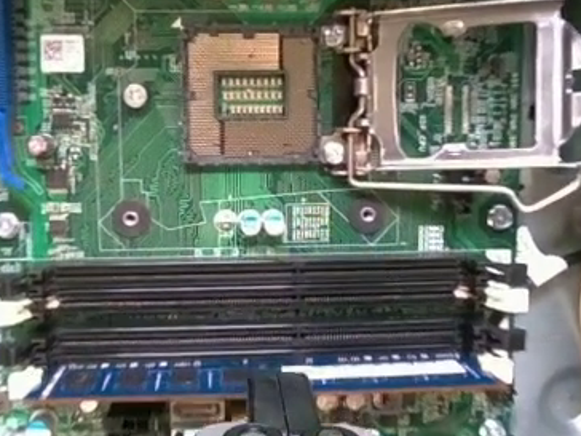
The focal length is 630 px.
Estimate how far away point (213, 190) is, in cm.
20.0
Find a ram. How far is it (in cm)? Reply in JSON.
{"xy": [391, 372], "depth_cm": 18.4}
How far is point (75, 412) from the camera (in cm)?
20.6
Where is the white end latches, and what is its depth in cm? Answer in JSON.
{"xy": [500, 286], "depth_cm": 19.2}
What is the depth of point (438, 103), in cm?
20.0
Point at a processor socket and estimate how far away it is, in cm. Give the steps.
Pixel: (248, 93)
Edges: (250, 32), (250, 163)
Size in pixels = 163 - 32 = 131 px
Physical size: about 4.0 cm
Depth = focal length * physical size / size in pixels = 630 * 4.0 / 131 = 19.2 cm
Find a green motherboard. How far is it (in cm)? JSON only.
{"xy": [134, 147], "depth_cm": 19.8}
